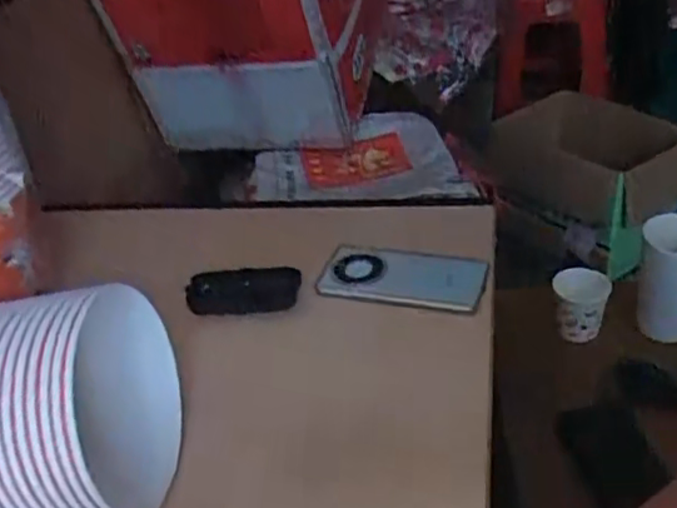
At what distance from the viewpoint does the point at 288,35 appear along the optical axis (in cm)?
105.8

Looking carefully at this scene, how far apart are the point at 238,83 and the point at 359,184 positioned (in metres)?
0.27

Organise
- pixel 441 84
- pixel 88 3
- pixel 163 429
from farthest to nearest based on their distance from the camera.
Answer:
pixel 441 84, pixel 88 3, pixel 163 429

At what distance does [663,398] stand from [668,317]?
105mm

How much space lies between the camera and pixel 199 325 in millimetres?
706

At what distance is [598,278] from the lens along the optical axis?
0.89 meters

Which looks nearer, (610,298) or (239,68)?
(610,298)

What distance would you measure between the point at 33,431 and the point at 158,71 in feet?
3.09

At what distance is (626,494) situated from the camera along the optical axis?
0.80 metres

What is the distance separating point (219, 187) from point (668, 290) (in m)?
0.77

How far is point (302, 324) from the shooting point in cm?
71.2

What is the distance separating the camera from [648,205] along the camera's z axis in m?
1.76

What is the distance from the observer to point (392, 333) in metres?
0.69

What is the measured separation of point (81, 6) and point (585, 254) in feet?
3.64

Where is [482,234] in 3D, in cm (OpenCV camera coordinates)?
(18.2, -2.5, 90.3)

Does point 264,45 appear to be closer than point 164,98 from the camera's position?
Yes

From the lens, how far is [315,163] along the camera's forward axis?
124.1cm

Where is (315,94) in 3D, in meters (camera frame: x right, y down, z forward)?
(-0.036, -0.257, 1.162)

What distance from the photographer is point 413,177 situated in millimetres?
1296

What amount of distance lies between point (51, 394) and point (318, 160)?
832mm

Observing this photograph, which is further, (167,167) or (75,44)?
(167,167)

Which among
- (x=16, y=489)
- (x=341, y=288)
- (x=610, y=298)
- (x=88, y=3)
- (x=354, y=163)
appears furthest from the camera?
(x=354, y=163)

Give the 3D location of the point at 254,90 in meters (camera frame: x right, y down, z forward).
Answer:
(-0.142, -0.278, 1.234)
